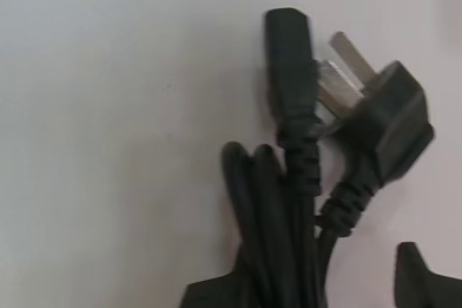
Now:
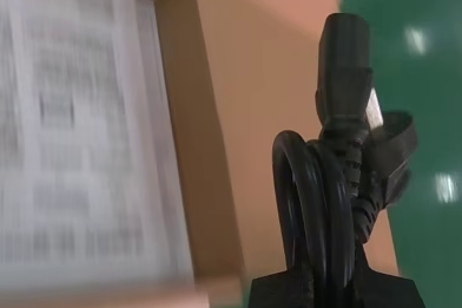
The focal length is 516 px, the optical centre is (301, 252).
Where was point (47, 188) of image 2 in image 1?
out of view
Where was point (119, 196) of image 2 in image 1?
out of view
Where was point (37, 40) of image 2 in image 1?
out of view
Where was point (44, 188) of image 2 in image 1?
out of view
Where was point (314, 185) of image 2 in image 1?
moved
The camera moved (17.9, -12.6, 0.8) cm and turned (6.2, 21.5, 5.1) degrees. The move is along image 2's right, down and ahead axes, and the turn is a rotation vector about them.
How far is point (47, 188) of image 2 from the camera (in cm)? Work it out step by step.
In image 1: out of view, so can't triangulate
Depth ≈ 30.3 cm
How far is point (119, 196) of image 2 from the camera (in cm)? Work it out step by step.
In image 1: out of view, so can't triangulate
Depth ≈ 33.2 cm
